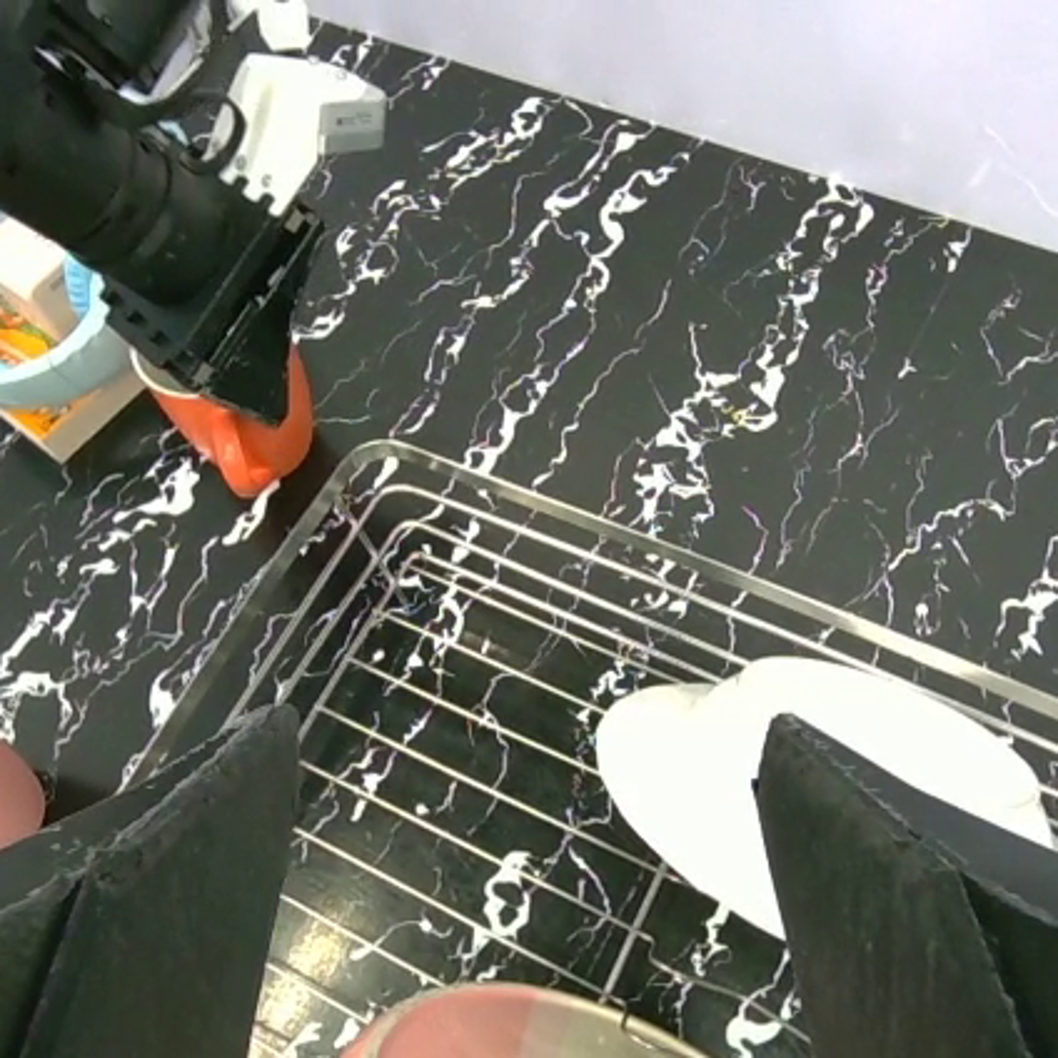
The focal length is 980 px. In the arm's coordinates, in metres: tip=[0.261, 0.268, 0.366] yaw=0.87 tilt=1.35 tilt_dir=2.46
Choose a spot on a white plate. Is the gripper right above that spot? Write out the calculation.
White plate: pixel (709, 779)
Spot straight below the gripper: (601, 995)
Gap right in the picture ≈ 0.046 m
Gap up in the picture ≈ 0.054 m
Picture right, in the arm's axes = (cos(yaw), sin(yaw)) = (cos(0.87), sin(0.87)) = (0.645, 0.764)
Picture up, in the arm's axes = (-sin(yaw), cos(yaw)) = (-0.764, 0.645)
Move = gap right * picture right + gap up * picture up = 0.046 * (0.645, 0.764) + 0.054 * (-0.764, 0.645) = (-0.012, 0.070) m
Goal = tip + move = (0.261, 0.268) + (-0.012, 0.070) = (0.249, 0.338) m
Distance to move = sqrt((-0.012)^2 + 0.070^2) = 0.071 m
Lined up (within 0.02 m)? 0.071 >= 0.02, so no
